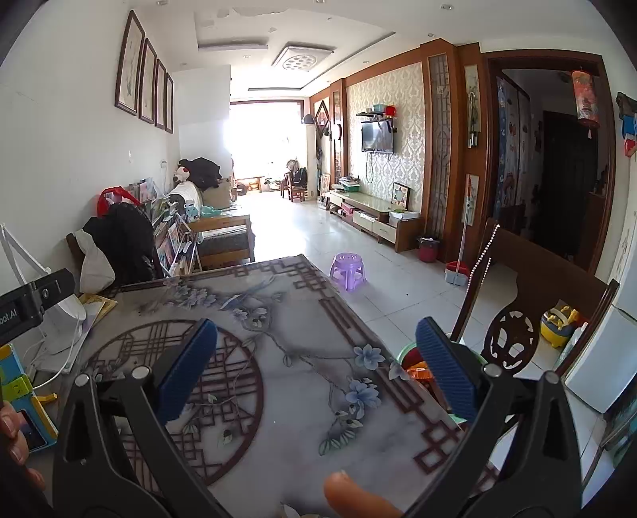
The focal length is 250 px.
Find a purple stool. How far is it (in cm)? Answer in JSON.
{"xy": [348, 271], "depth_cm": 198.8}
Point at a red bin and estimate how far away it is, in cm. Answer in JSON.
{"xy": [429, 249], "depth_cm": 229.5}
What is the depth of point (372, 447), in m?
0.250
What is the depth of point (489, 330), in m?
0.516
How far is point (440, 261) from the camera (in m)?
2.359
